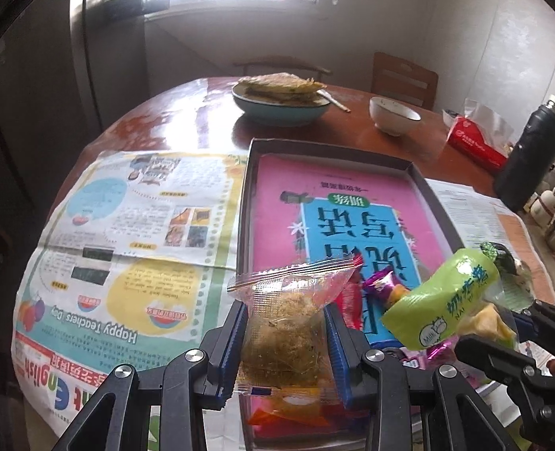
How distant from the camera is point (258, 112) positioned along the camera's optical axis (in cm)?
37.5

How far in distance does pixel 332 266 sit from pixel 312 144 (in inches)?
8.44

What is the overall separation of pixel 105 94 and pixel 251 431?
98.4cm

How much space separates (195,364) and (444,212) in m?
0.290

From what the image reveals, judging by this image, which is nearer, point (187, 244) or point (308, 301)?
point (308, 301)

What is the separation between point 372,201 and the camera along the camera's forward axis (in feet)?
0.909

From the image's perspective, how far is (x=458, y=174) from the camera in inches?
15.85

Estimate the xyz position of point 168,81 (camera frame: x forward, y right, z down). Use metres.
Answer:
(1.040, -0.572, -0.764)

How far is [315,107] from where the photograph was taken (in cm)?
36.3

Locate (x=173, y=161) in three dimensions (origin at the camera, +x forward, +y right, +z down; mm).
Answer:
(310, -143, -91)

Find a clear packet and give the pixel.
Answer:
[283,333]

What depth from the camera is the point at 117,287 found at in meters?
0.183

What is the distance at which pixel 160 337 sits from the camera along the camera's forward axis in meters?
0.162

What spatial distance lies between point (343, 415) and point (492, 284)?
125 mm

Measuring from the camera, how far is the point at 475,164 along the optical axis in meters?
0.465

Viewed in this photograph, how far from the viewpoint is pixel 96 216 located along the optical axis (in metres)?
0.233

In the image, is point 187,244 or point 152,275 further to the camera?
point 187,244

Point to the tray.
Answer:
(249, 228)

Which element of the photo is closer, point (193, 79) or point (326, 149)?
point (326, 149)
